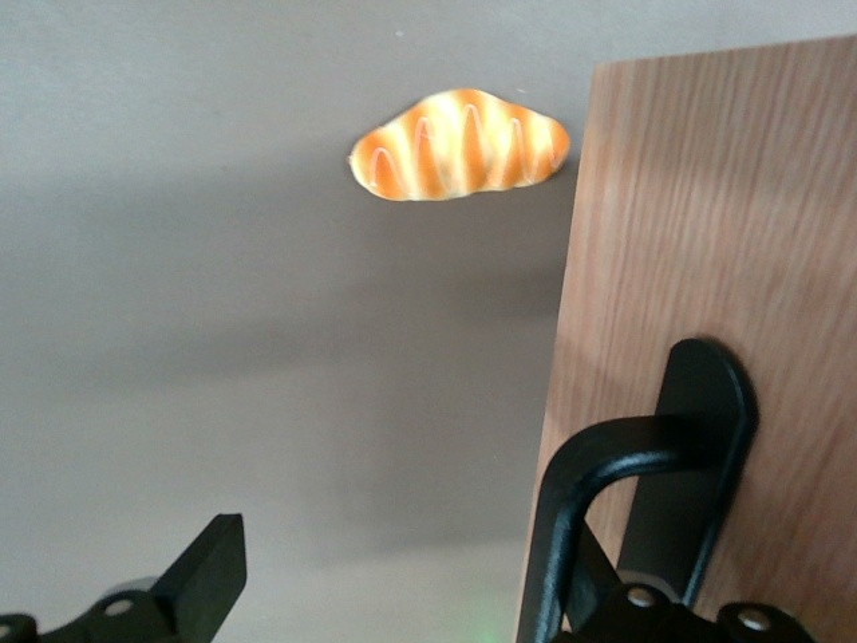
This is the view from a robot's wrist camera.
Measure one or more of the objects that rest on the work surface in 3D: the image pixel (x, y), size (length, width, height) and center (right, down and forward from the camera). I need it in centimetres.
toy bread loaf: [461, 142], [13.2, 5.9, 3.7], [1.9, -10.9, 31.9] cm

